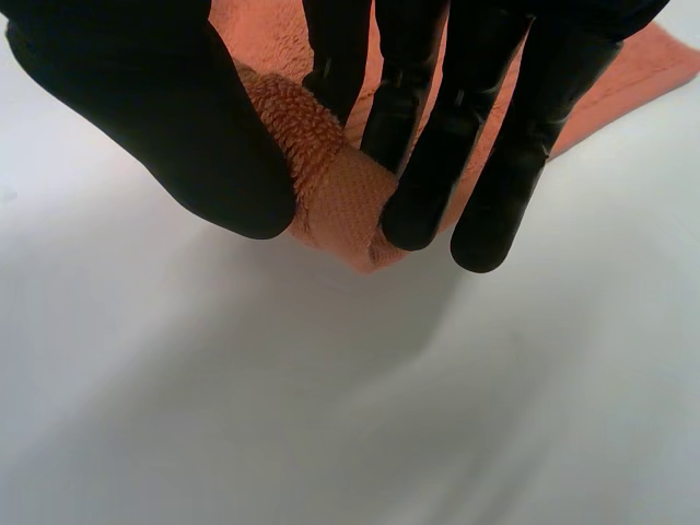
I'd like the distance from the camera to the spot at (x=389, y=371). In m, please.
around 0.187 m

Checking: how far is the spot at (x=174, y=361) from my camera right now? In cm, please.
around 18.5 cm

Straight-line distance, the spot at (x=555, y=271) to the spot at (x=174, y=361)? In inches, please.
around 7.0 in

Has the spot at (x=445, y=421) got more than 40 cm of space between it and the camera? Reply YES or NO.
NO

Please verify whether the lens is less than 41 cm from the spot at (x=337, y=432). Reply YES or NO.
YES

